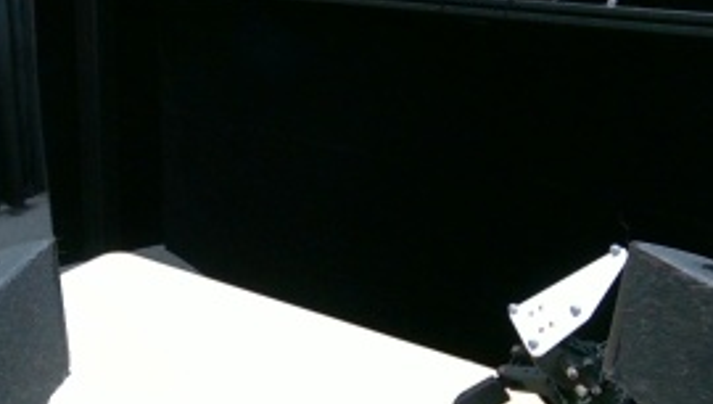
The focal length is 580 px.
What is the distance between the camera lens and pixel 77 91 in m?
1.572

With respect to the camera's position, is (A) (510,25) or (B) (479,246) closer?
(A) (510,25)

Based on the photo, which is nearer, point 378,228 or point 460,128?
point 460,128

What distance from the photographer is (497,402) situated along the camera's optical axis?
46.0cm

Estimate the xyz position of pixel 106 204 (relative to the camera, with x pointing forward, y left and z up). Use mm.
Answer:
(1647, 751, -7)

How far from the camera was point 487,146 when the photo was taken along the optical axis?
1264 millimetres

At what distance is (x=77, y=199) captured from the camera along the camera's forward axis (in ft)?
5.485

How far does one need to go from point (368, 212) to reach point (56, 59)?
0.964 metres

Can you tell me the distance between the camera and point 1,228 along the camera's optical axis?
2305 mm

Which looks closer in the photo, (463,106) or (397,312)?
(463,106)

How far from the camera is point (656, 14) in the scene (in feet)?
3.509

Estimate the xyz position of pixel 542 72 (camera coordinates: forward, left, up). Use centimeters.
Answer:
(118.9, -36.0, 25.3)

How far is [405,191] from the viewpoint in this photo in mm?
1370

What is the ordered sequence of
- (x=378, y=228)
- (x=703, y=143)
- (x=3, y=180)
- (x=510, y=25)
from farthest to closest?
(x=3, y=180) > (x=378, y=228) > (x=510, y=25) > (x=703, y=143)

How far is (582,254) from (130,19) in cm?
130.4

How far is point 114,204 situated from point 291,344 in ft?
4.378

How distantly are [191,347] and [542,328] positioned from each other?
11.89 inches

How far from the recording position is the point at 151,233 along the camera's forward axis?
183.2cm

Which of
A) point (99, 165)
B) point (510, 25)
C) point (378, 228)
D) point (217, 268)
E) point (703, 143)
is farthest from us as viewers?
point (217, 268)

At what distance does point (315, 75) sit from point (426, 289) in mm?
584

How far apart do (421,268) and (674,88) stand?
61.9 cm

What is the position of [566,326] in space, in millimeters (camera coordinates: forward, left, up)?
(368, -128, -77)

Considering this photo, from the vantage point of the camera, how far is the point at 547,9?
112.9cm
